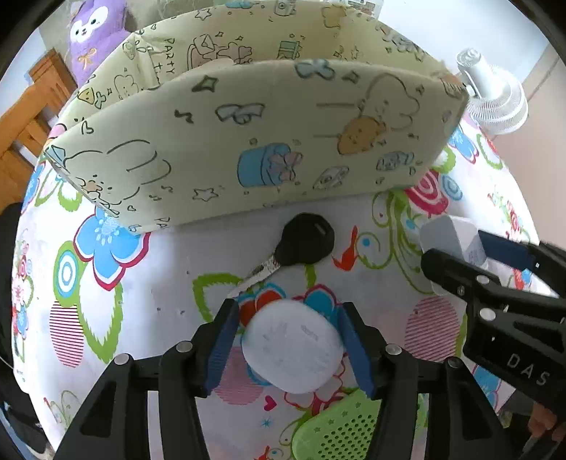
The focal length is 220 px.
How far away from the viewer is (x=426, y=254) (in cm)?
11.1

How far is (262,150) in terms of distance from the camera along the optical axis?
0.09 meters

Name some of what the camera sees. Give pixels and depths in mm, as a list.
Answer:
- white oval case (292,347): 96 mm
- black-headed key (303,248): 135 mm
- floral counter (357,219): 145 mm
- cartoon-print storage box (248,146): 81 mm

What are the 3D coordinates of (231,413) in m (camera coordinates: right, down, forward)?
(-0.032, 0.109, 0.097)

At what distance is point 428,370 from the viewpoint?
0.184 feet

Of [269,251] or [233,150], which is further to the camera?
[269,251]

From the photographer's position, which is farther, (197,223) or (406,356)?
(197,223)

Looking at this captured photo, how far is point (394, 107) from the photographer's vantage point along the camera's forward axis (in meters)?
0.07

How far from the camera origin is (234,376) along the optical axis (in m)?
0.11

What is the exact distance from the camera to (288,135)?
80 mm

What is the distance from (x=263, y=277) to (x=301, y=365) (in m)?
0.06

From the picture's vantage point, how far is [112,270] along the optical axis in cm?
12.4

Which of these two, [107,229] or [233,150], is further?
[107,229]

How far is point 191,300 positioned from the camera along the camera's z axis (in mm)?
122

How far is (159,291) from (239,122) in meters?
0.11

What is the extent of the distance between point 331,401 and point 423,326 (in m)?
0.08

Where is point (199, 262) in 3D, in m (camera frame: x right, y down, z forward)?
(-0.052, 0.020, 0.130)

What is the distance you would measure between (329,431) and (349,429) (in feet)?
0.04
